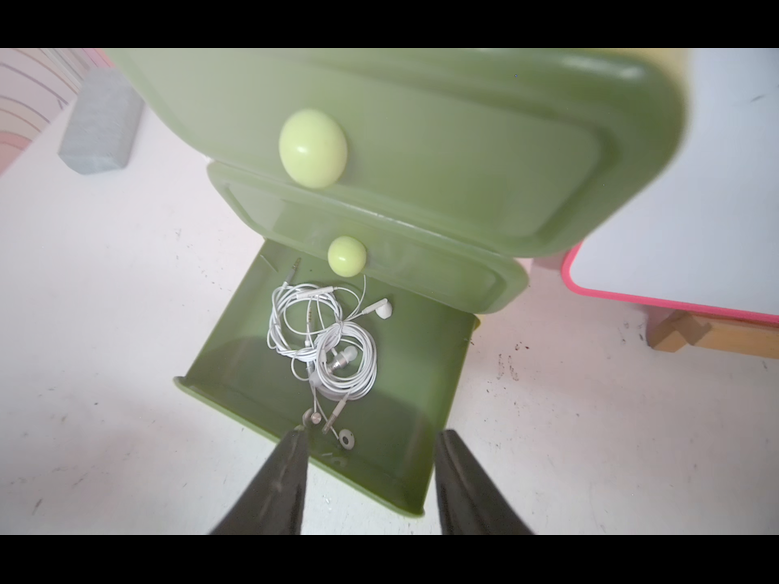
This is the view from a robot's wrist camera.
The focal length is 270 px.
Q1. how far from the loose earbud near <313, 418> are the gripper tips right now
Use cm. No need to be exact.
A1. 16

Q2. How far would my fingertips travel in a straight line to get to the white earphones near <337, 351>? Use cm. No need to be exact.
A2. 17

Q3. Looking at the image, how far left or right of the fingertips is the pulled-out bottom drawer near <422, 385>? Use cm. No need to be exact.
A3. right: 4

